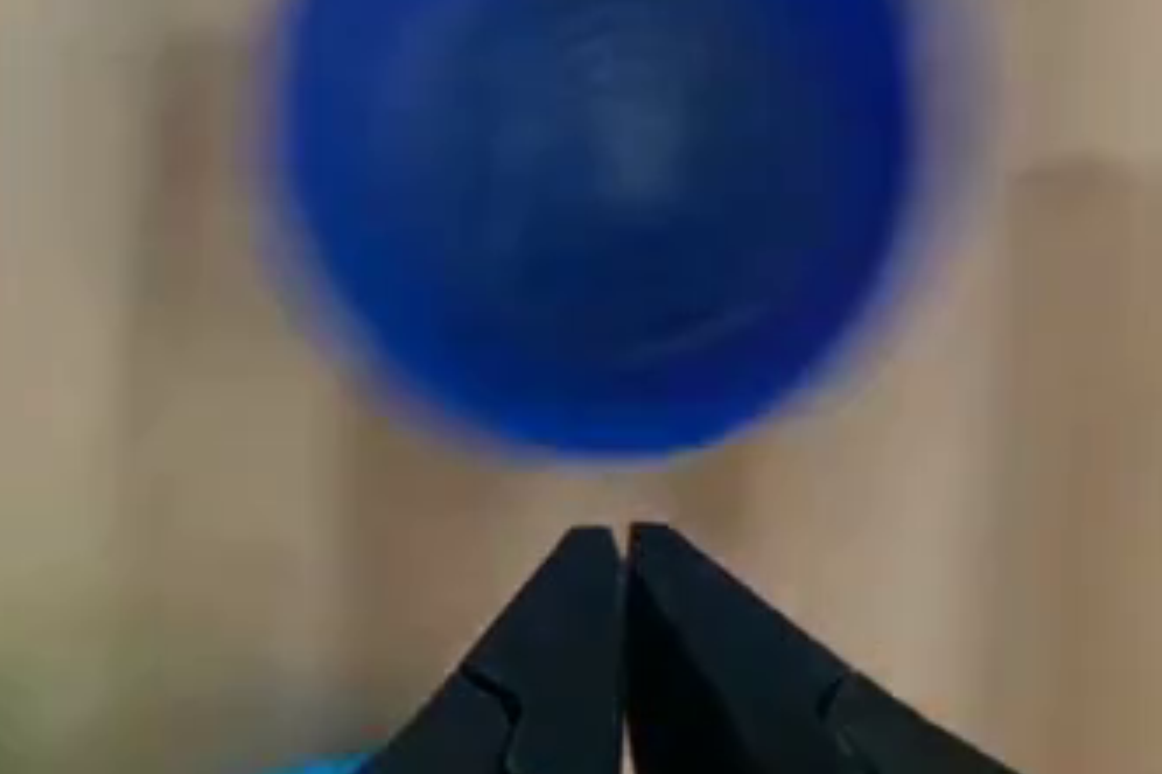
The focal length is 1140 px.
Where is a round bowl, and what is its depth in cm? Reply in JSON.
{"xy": [600, 106], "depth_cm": 23.2}
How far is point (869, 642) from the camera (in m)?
0.24
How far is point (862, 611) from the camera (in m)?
0.24
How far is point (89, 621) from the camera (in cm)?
25.3
